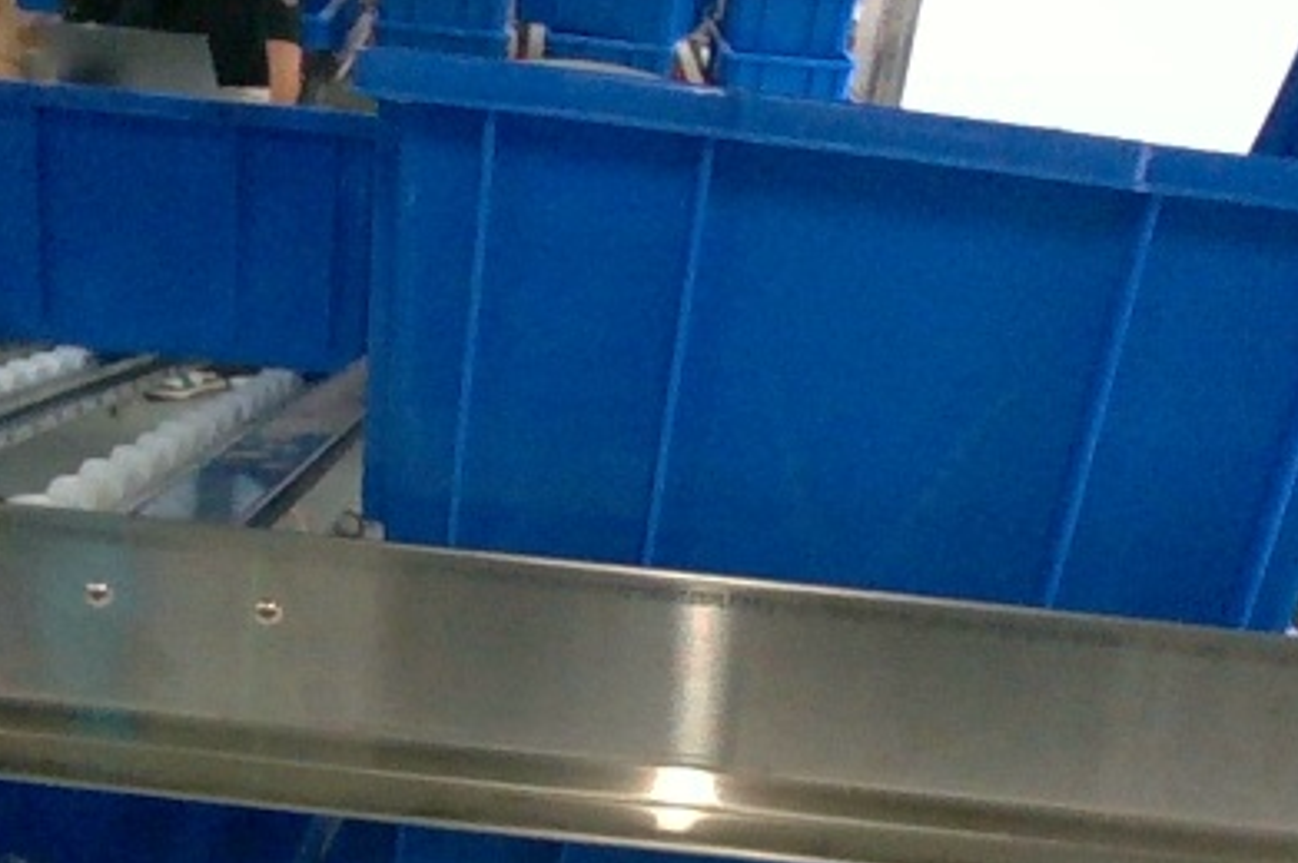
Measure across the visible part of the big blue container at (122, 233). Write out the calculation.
Actual span: about 16.7 cm
Edges: (111, 351), (136, 94)
Apparent span = sqrt((136 - 111)^2 + (351 - 94)^2) = 258 px
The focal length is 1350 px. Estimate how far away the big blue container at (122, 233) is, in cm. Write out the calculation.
Distance = focal length * actual span / apparent span = 1350 * 16.7 / 258 = 87.4 cm
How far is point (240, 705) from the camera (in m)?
0.446
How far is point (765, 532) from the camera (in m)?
0.444
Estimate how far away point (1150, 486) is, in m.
0.433
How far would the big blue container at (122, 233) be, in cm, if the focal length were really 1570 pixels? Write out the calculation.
Distance = focal length * actual span / apparent span = 1570 * 16.7 / 258 = 101.6 cm
